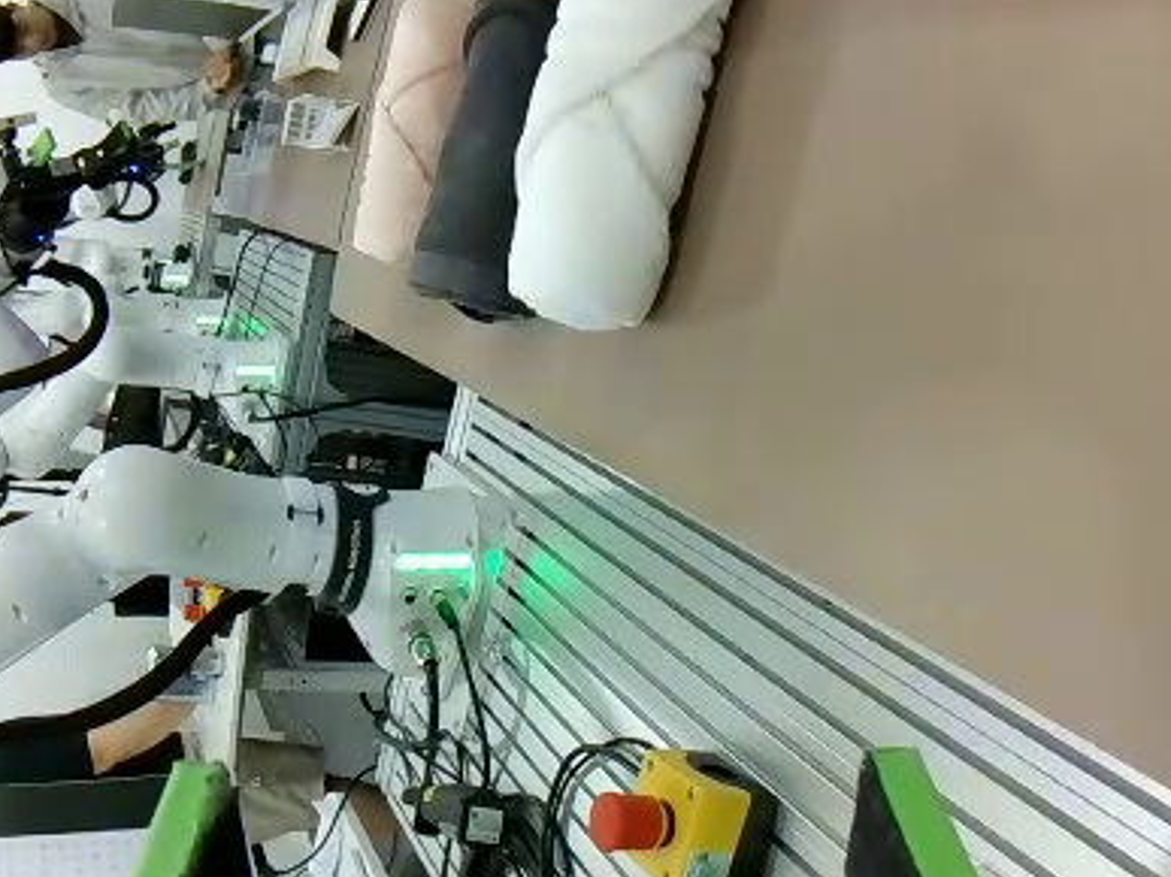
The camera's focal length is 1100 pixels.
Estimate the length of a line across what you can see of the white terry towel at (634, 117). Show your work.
True span: about 8.2 cm
Opposite edges: (535, 93), (693, 132)
Span in the image = sqrt((693 - 535)^2 + (132 - 93)^2) = 163 px
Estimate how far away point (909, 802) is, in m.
0.122
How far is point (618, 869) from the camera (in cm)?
81.5
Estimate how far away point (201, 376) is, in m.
2.131
